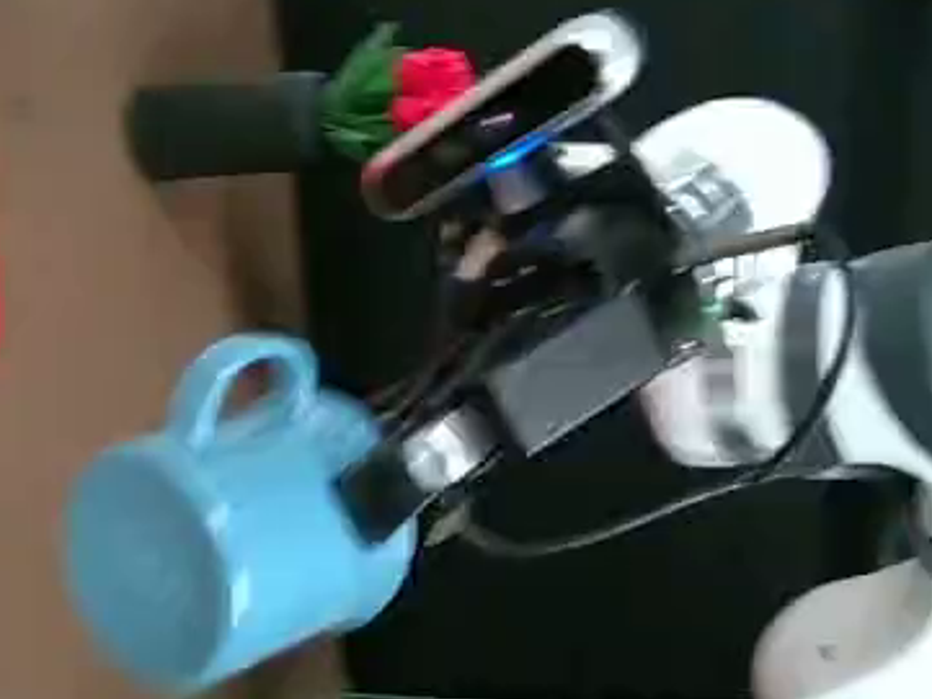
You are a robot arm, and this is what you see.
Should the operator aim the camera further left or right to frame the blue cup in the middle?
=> left
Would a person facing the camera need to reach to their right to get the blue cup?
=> yes
